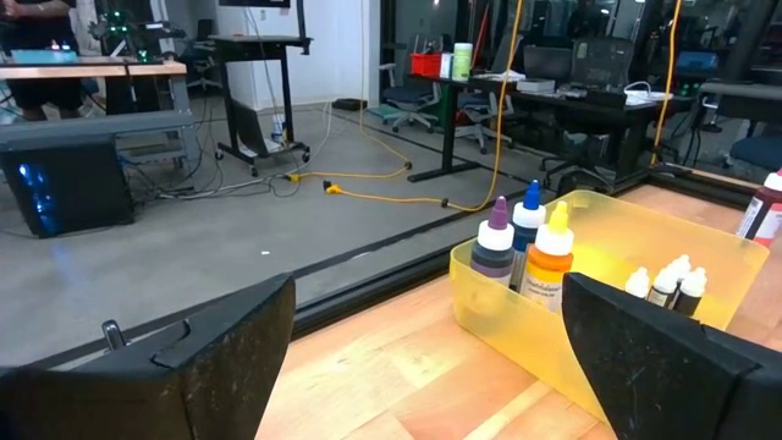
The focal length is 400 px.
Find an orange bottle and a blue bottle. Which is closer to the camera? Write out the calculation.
Orange bottle: pixel (550, 256), depth ~ 30.2 cm
Blue bottle: pixel (528, 212), depth ~ 34.4 cm
Compare the depths: 30.2 < 34.4
Answer: orange bottle
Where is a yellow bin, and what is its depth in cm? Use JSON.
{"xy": [631, 237], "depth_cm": 45.2}
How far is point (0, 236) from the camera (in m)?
2.133
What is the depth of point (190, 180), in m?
2.874
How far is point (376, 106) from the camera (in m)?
4.484
